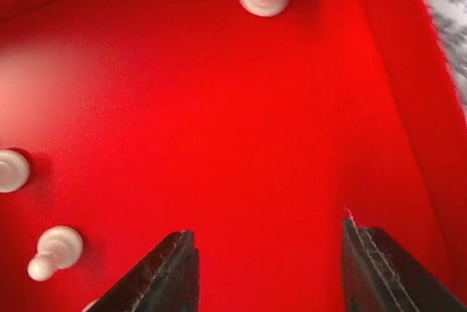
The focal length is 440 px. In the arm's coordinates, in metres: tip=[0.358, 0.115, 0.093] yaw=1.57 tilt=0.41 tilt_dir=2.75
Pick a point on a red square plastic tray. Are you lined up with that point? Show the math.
Red square plastic tray: at (225, 123)
Where the gripper would land: (249, 173)
Error right in the picture ≈ -0.009 m
Error up in the picture ≈ 0.020 m
Picture right, in the arm's axes = (cos(yaw), sin(yaw)) = (cos(1.57), sin(1.57)) = (0.001, 1.000)
Picture up, in the arm's axes = (-sin(yaw), cos(yaw)) = (-1.000, 0.001)
Move = error right × picture right + error up × picture up = -0.009 × (0.001, 1.000) + 0.020 × (-1.000, 0.001) = (-0.020, -0.009) m
Target = tip + move = (0.358, 0.115) + (-0.020, -0.009) = (0.338, 0.106) m
Distance to move = √((-0.020)² + (-0.009)²) = 0.022 m
Lined up (within 0.02 m)? 0.022 ≥ 0.02, so no
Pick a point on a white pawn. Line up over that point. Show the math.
White pawn: at (2, 172)
Where the gripper would land: (249, 173)
Error right in the picture ≈ -0.088 m
Error up in the picture ≈ 0.005 m
Picture right, in the arm's axes = (cos(yaw), sin(yaw)) = (cos(1.57), sin(1.57)) = (0.001, 1.000)
Picture up, in the arm's axes = (-sin(yaw), cos(yaw)) = (-1.000, 0.001)
Move = error right × picture right + error up × picture up = -0.088 × (0.001, 1.000) + 0.005 × (-1.000, 0.001) = (-0.005, -0.088) m
Target = tip + move = (0.358, 0.115) + (-0.005, -0.088) = (0.353, 0.027) m
Distance to move = √((-0.005)² + (-0.088)²) = 0.088 m
Lined up before moving (within 0.02 m)? 0.088 ≥ 0.02, so no
